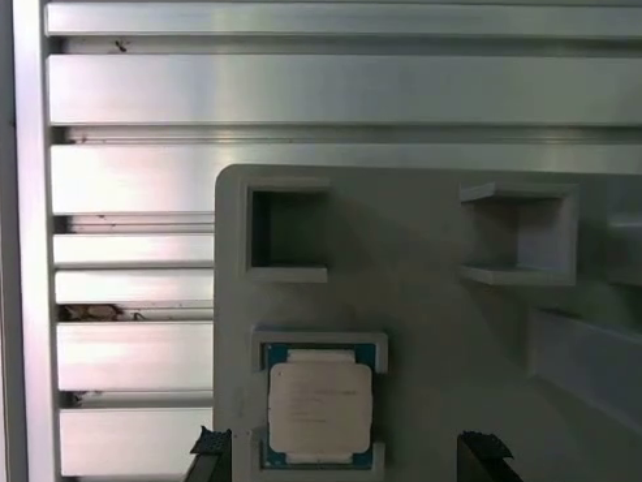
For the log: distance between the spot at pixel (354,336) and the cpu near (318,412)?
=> 3.5 centimetres.
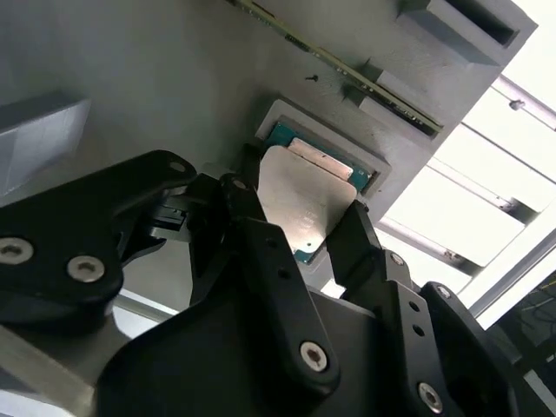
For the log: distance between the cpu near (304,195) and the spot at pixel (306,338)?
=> 8.4 centimetres.
